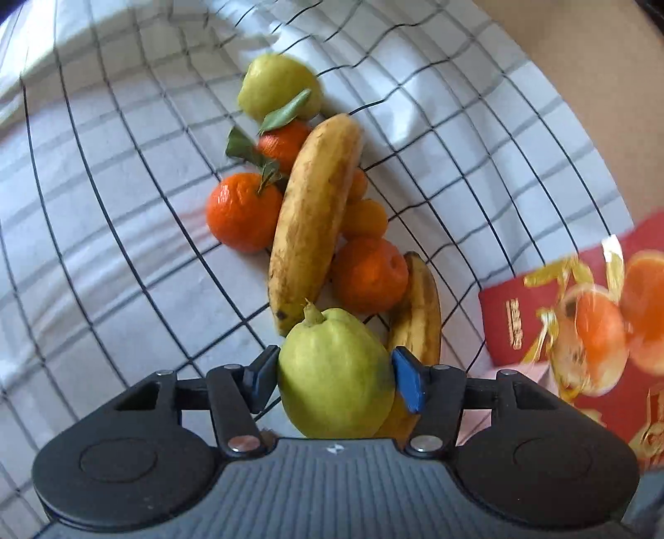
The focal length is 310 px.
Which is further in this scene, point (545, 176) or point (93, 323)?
point (545, 176)

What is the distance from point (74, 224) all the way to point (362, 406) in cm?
19.1

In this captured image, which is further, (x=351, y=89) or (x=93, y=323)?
(x=351, y=89)

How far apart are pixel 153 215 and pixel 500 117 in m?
0.292

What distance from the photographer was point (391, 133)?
8.93 inches

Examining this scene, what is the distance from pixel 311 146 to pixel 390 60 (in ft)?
0.453

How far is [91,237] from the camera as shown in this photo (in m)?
0.142

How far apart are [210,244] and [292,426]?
0.119 metres

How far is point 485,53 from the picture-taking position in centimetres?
19.9

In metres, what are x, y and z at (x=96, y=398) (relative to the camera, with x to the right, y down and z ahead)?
(-0.127, 0.063, 0.119)

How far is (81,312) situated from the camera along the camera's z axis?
128mm

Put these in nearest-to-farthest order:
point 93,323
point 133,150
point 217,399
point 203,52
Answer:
point 217,399 → point 93,323 → point 133,150 → point 203,52

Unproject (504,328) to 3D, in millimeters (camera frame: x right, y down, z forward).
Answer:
(149, 43, 243)

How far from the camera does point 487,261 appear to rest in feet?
0.859

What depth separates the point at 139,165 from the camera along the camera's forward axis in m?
0.168

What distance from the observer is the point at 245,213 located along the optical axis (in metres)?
0.158

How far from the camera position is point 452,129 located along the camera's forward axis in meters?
0.222
